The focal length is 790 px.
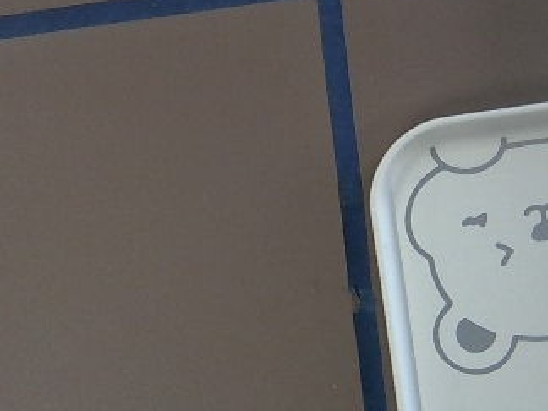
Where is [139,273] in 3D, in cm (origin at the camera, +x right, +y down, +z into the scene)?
(-5.9, 3.0, 34.2)

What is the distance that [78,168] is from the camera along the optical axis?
34.0 cm

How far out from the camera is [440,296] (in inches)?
13.29

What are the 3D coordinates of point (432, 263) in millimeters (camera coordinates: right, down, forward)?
(67, 24, 337)

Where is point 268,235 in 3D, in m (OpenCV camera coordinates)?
(-0.003, 0.013, 0.340)

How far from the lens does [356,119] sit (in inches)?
13.28

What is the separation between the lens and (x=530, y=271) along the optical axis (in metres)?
0.336

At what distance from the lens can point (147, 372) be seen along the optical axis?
34.4cm

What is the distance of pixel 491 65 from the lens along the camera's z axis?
335 millimetres

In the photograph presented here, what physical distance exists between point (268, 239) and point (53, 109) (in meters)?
0.109

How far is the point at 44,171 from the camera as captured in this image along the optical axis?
0.340m

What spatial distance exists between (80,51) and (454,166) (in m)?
0.167

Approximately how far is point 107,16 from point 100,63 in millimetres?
20

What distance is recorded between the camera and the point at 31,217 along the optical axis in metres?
0.342

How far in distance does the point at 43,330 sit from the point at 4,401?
3.8 centimetres

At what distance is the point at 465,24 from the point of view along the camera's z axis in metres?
0.335

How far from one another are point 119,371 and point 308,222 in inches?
4.20

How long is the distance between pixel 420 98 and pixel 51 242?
171 mm
